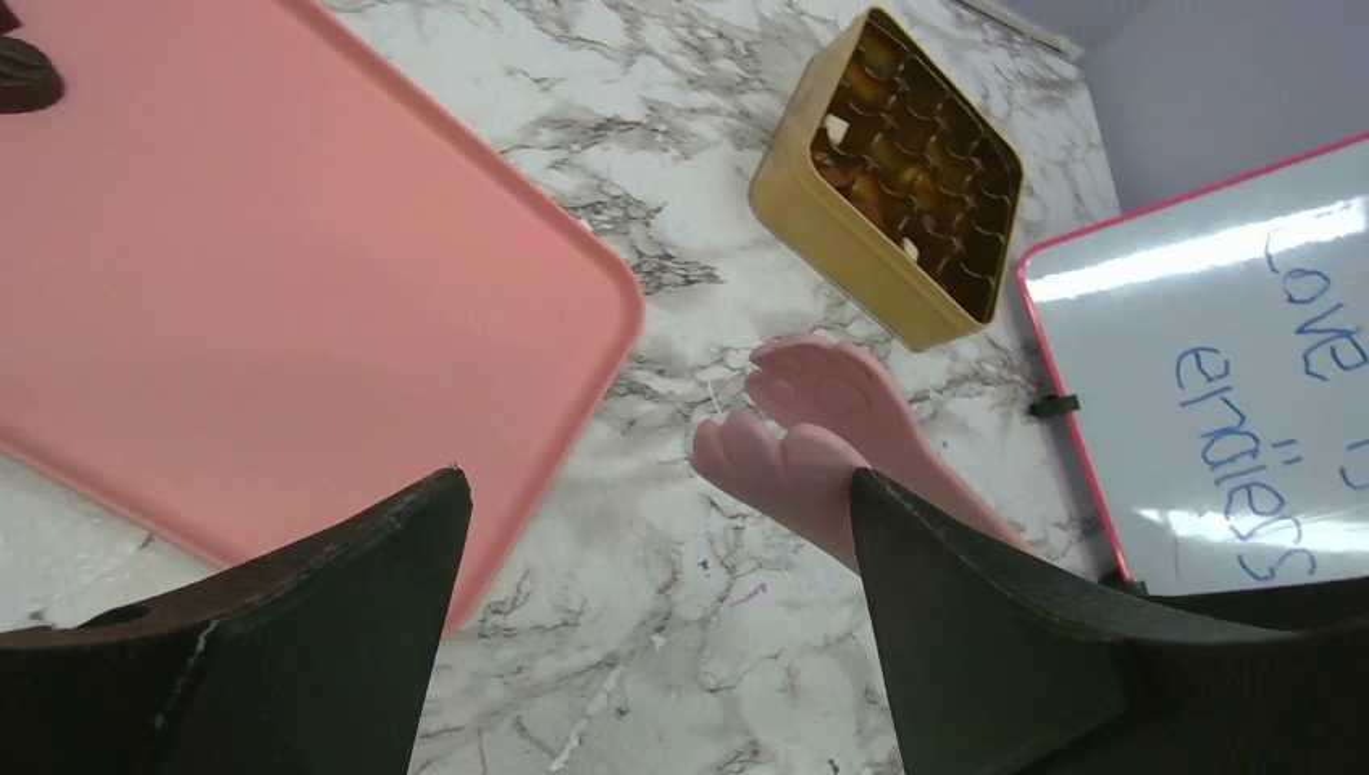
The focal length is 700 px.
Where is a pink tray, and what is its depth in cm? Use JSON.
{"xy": [315, 315], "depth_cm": 29.7}
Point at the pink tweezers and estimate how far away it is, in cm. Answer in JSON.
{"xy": [819, 383], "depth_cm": 17.5}
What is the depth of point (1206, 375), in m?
0.53
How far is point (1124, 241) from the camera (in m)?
0.55
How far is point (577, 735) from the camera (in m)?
0.32
